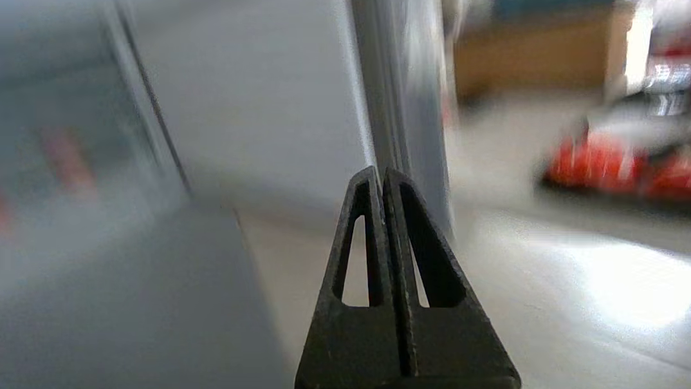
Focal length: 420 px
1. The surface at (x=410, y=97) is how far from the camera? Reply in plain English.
The picture puts the surface at (x=410, y=97) at a depth of 44.0 cm.
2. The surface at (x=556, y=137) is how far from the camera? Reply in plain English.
From where the picture was taken, the surface at (x=556, y=137) is about 65.7 cm away.
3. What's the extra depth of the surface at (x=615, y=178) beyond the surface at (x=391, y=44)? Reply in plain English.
The difference in camera distance, the surface at (x=615, y=178) minus the surface at (x=391, y=44), is 10.0 cm.
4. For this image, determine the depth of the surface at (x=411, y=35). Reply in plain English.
The surface at (x=411, y=35) sits 42.3 cm from the camera.
